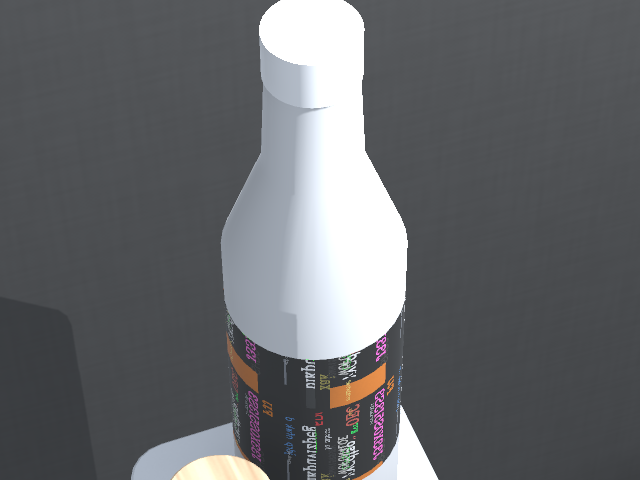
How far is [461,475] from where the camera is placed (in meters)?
0.951

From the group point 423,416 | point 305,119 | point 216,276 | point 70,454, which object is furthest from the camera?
point 423,416

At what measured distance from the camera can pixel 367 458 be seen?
677 mm

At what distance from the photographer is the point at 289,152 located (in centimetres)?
57.6

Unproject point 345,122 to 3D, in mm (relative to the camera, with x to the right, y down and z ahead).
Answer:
(7, -34, 570)

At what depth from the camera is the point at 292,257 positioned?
599 millimetres

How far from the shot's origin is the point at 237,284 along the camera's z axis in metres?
0.616

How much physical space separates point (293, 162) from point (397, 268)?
0.197 feet

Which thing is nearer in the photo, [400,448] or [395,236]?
[395,236]

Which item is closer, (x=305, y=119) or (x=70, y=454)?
(x=305, y=119)

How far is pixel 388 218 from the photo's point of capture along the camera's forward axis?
0.612 metres

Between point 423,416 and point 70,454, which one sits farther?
point 423,416

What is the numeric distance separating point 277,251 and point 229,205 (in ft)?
0.503

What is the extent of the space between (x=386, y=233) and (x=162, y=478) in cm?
17.3

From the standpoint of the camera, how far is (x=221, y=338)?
0.810 metres

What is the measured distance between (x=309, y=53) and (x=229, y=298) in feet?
0.361

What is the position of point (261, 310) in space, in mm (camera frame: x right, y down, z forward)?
(-18, 22, 614)

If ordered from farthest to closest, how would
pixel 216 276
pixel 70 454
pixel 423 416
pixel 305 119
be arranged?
pixel 423 416, pixel 70 454, pixel 216 276, pixel 305 119

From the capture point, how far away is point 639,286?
883 millimetres

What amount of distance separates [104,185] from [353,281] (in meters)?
0.149

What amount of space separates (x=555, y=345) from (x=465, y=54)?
0.208 metres

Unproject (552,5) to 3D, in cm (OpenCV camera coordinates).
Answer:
(8.7, -8.7, 72.8)

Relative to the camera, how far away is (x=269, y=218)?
0.597m
